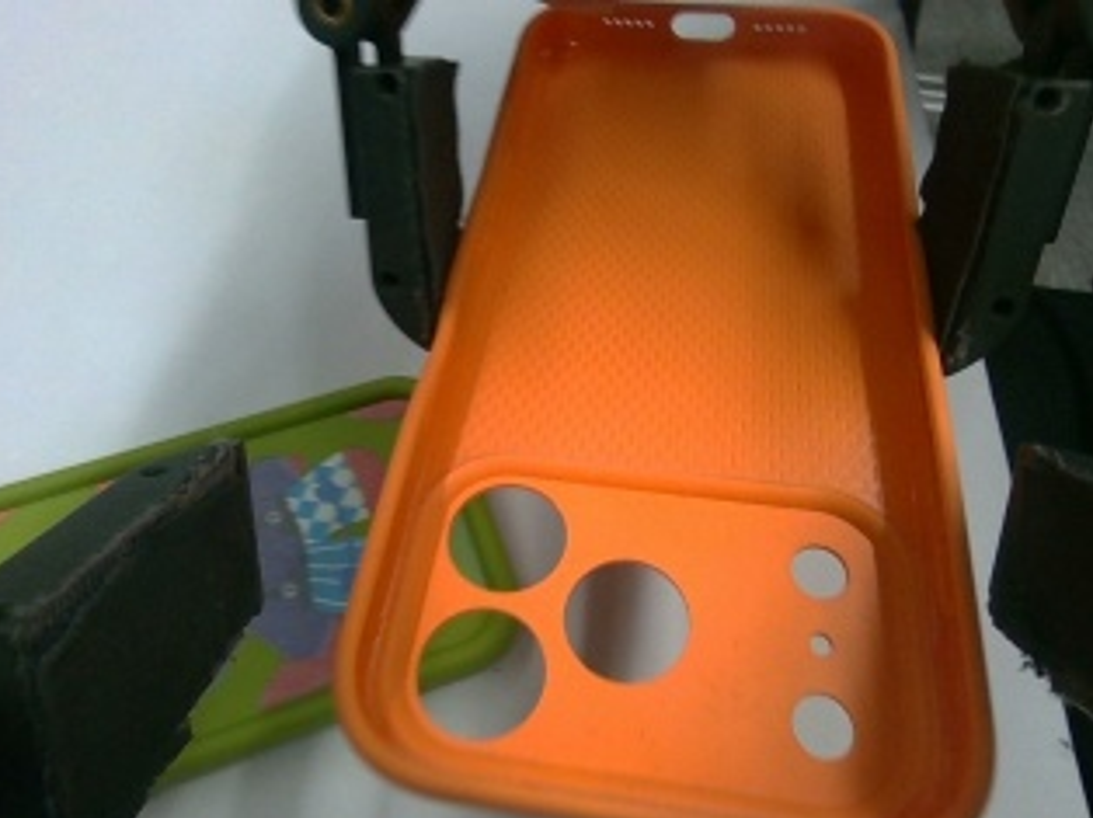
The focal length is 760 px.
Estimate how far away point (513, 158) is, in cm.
14.6
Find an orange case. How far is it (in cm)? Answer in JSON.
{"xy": [683, 377], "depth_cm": 12.4}
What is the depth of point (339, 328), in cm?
21.3
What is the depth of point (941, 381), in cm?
10.8
